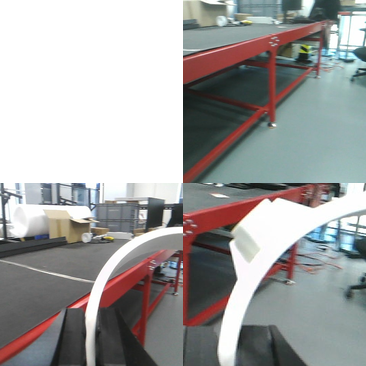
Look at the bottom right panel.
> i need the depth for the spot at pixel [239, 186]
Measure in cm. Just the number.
212.8
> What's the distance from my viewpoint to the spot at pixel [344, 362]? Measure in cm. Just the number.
183.6
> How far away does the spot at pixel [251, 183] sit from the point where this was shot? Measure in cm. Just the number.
221.0
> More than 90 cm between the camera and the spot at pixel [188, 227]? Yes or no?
yes
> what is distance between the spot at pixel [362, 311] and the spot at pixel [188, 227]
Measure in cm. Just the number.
142.0
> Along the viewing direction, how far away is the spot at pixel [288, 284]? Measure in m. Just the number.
2.652
